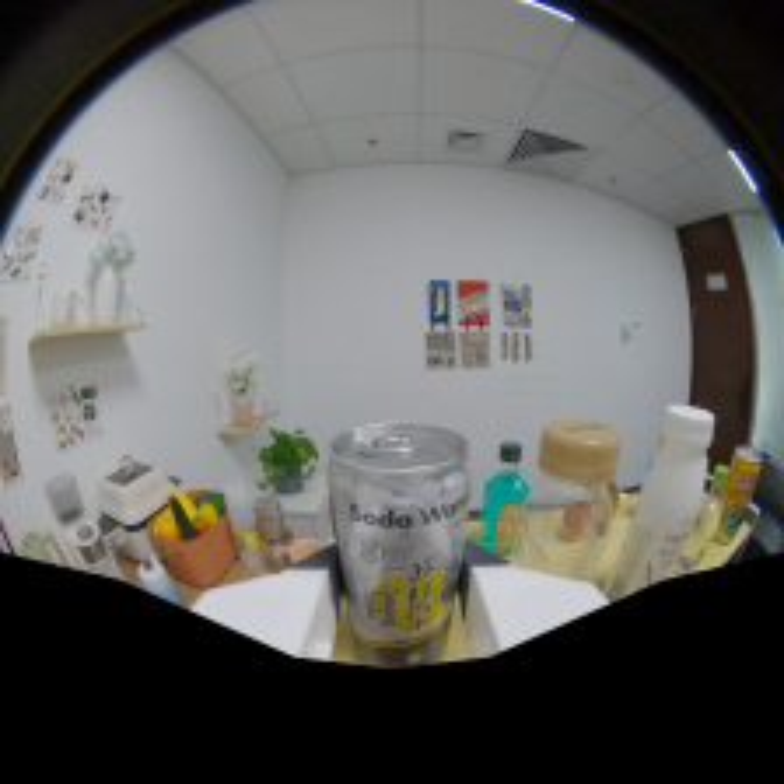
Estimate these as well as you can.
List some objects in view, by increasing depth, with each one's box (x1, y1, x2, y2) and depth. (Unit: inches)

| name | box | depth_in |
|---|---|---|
| clear jar with tan lid | [511, 420, 623, 581] | 4.2 |
| teal green bottle | [480, 441, 528, 556] | 8.6 |
| brown basket | [147, 514, 238, 588] | 18.9 |
| pink vase | [234, 396, 252, 427] | 48.9 |
| green potted plant | [259, 427, 318, 494] | 49.7 |

